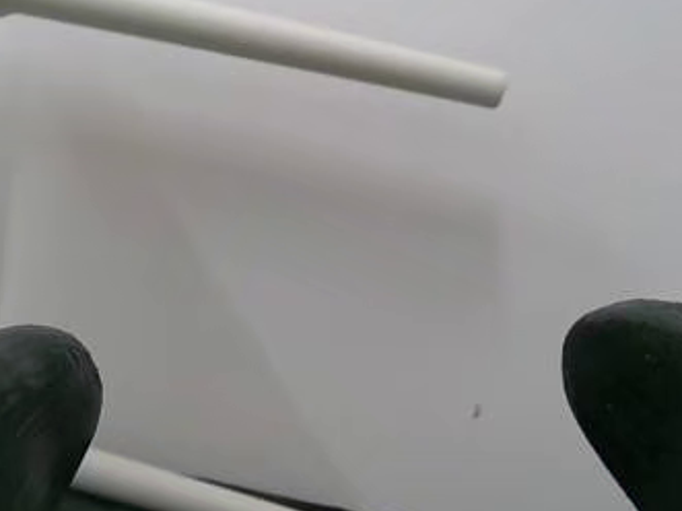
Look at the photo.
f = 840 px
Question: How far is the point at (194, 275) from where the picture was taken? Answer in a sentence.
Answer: Looking through the camera, the point at (194, 275) is about 670 mm away.

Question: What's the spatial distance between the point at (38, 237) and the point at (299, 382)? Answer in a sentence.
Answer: The segment joining the point at (38, 237) and the point at (299, 382) has a length of 249 mm.

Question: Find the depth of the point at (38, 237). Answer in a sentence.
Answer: The point at (38, 237) lies at roughly 676 mm from the camera.

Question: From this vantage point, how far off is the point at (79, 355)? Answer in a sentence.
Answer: From the lens, the point at (79, 355) is about 94 mm away.

